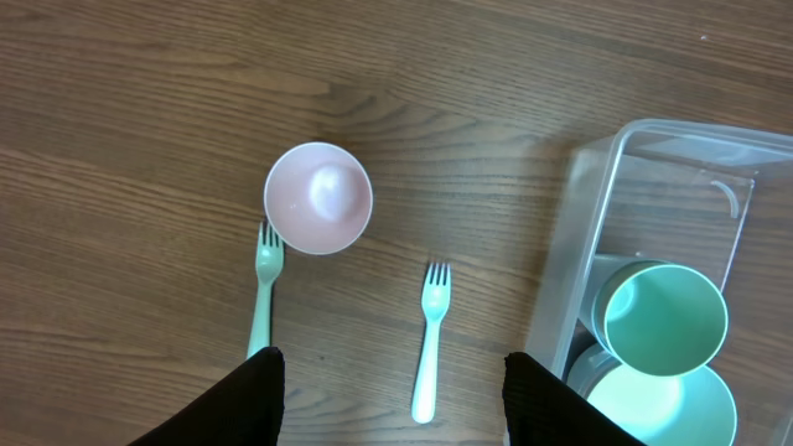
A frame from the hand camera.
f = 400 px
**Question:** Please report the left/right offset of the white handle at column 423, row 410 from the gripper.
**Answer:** Taken left-right from the claw, the white handle at column 423, row 410 is located 24 millimetres right.

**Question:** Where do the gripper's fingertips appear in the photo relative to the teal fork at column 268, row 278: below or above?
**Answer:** The gripper's fingertips appear below the teal fork at column 268, row 278 in the photo.

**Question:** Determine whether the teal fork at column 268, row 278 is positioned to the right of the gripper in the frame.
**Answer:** no

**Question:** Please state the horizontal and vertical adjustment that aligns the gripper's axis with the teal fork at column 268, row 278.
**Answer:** In the tool frame, pointing the fingers straight at the teal fork at column 268, row 278 calls for a shift of 118 millimetres left and 133 millimetres down.

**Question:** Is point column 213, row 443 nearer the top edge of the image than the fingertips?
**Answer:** No.

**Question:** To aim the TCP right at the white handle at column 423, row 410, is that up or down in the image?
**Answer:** Per the wrist feed, pointing the jaws at the white handle at column 423, row 410 needs a move down.

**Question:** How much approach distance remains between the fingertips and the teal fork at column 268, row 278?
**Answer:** The along-axis distance from the fingertips to the teal fork at column 268, row 278 works out to 236 millimetres.

